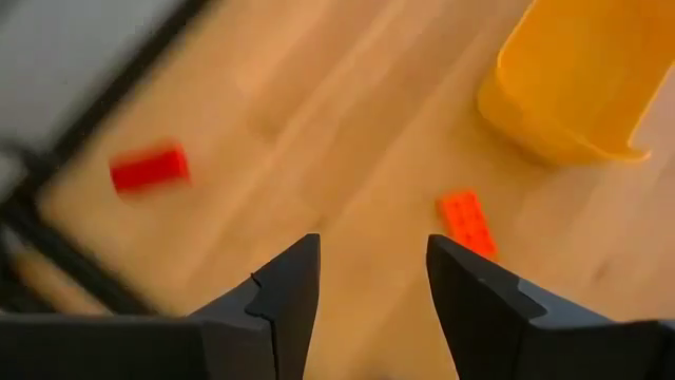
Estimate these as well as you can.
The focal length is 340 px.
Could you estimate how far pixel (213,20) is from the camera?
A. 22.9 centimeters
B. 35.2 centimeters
B. 35.2 centimeters
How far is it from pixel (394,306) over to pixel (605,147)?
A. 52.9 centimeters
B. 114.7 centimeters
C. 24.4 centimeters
C. 24.4 centimeters
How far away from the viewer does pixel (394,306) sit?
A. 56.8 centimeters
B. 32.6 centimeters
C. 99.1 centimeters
B. 32.6 centimeters
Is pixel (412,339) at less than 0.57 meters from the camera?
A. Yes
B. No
A. Yes
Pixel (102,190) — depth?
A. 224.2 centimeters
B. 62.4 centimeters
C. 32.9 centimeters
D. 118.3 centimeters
C. 32.9 centimeters
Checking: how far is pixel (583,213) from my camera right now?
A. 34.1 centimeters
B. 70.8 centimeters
A. 34.1 centimeters
